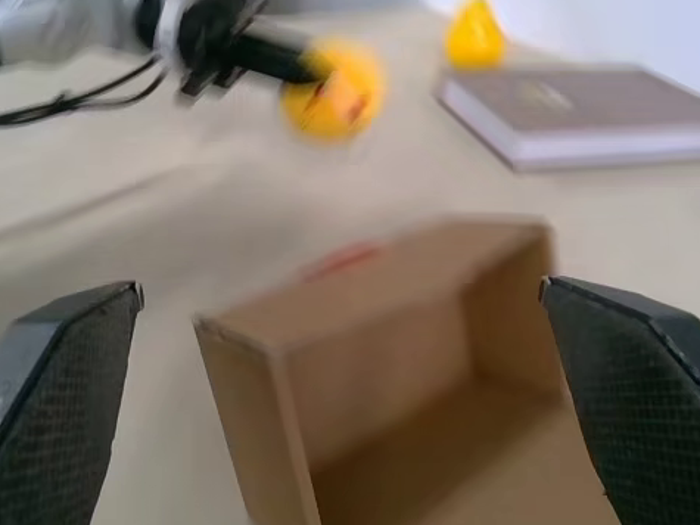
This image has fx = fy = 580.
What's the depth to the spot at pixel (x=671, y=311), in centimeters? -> 7.8 cm
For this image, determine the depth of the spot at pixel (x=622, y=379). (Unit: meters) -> 0.079 m
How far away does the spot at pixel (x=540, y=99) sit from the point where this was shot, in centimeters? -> 61.3 cm
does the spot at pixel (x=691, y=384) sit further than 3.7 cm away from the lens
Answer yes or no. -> yes
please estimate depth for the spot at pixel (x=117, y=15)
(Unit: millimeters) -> 375 mm
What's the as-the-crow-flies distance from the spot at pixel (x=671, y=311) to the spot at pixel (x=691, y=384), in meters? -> 0.013 m
